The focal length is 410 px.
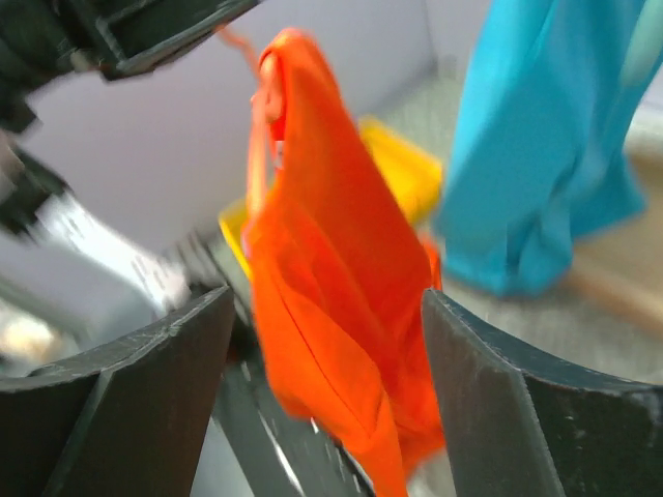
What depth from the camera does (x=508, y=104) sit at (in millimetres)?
269

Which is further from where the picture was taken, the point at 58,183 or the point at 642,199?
the point at 642,199

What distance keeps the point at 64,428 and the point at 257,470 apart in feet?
1.795

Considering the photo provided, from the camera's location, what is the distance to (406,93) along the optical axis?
952 mm

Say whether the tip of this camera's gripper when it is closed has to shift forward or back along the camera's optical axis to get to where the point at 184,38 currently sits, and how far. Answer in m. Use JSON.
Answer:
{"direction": "forward", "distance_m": 0.075}

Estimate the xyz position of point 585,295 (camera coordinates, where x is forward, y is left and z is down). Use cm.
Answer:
(53.1, -32.5, 6.5)

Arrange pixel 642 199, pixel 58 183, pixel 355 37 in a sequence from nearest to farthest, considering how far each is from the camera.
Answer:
pixel 58 183 → pixel 642 199 → pixel 355 37

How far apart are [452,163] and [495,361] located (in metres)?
0.253

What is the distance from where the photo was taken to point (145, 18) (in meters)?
0.220

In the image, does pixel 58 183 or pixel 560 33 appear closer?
pixel 560 33

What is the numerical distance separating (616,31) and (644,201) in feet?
1.184

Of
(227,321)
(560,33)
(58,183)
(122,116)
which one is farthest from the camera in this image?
(122,116)

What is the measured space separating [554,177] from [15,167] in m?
0.590

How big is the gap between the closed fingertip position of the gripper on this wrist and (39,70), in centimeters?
22.1

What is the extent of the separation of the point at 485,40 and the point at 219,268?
0.654m

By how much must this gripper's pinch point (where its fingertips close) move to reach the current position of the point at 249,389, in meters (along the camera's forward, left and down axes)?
(0.461, 0.131, 0.198)

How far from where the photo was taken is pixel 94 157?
70.3cm

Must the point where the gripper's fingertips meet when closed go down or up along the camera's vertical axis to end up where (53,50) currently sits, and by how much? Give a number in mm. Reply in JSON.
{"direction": "up", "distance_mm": 126}

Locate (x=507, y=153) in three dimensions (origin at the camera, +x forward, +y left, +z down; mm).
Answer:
(295, -122, -68)

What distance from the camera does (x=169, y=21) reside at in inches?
8.68

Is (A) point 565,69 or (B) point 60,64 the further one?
(A) point 565,69

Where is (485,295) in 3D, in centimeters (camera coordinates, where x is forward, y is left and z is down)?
(57.9, -20.8, 7.0)

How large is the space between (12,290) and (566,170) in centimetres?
86.9

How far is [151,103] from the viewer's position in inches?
27.94

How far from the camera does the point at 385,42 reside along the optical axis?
0.915 metres

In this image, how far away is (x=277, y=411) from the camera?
0.574 metres

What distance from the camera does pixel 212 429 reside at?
0.591m
